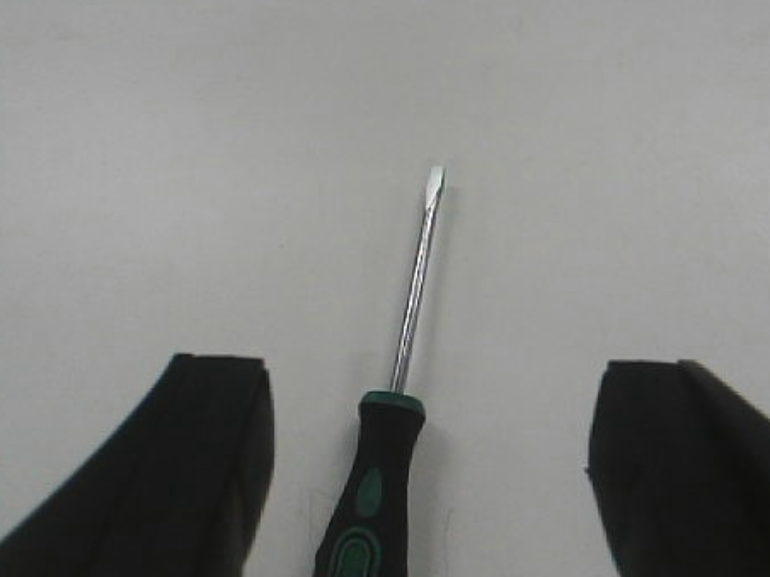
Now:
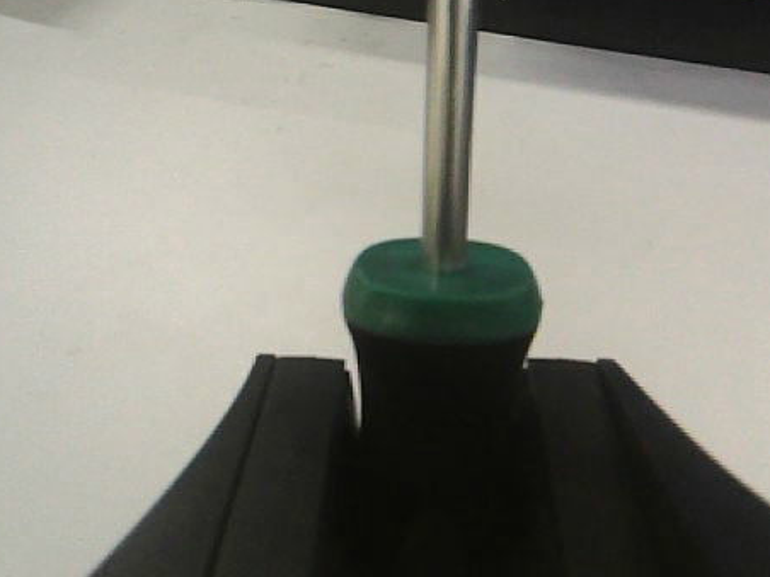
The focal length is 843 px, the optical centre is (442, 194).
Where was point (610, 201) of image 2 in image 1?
out of view
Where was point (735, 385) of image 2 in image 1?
[685, 198]
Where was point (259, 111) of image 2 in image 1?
out of view
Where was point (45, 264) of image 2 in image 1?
out of view
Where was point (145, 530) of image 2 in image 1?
on the gripper
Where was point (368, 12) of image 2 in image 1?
out of view
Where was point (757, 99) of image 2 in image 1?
out of view
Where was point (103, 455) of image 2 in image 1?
out of view
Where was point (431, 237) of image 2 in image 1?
moved
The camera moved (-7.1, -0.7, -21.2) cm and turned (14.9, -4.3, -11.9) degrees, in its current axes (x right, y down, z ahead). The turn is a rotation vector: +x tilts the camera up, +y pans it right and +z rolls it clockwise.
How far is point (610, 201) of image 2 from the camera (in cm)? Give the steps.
Match in image 1: out of view, so can't triangulate
Depth ≈ 65.2 cm
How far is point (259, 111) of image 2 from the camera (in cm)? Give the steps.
Match in image 1: out of view, so can't triangulate
Depth ≈ 73.4 cm
